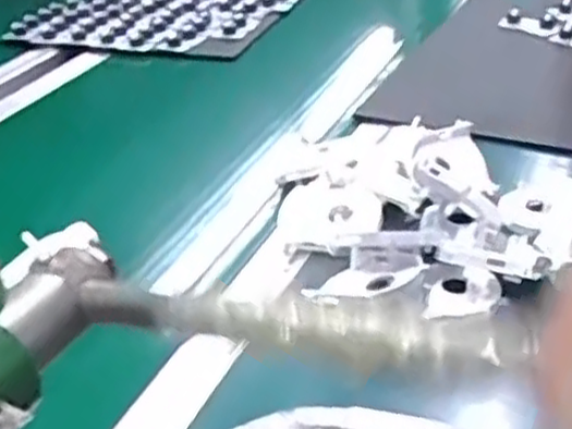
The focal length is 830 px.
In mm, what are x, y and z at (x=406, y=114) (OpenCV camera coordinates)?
(208, -172, 1415)

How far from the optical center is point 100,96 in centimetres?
114.1

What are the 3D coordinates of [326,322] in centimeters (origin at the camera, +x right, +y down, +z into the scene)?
(1.1, 3.1, 23.4)

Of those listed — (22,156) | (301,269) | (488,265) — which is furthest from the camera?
(22,156)

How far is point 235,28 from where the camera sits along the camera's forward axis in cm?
110.8

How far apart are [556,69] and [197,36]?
474 mm

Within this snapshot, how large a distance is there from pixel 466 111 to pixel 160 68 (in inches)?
19.72

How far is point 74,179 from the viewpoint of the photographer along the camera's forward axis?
1237 millimetres

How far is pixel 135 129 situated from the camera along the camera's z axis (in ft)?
3.854

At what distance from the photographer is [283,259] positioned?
0.676 m

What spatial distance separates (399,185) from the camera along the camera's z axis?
2.359 ft

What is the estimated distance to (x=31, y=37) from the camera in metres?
1.129

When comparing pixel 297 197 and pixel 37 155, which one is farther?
pixel 37 155

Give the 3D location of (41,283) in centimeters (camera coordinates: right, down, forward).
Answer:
(-7.8, 2.2, 26.8)

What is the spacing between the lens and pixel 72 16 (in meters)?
1.157

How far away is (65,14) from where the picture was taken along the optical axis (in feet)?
3.815

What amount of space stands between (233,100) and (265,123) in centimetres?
5.7

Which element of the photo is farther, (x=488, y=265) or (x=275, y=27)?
(x=275, y=27)

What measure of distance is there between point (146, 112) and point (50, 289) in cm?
90.6

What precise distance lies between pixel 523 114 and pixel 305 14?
0.363 meters

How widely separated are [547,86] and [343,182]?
0.542 m

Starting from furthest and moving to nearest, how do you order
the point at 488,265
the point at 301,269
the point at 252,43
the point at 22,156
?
the point at 22,156 → the point at 252,43 → the point at 301,269 → the point at 488,265

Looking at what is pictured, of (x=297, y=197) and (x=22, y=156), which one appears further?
(x=22, y=156)
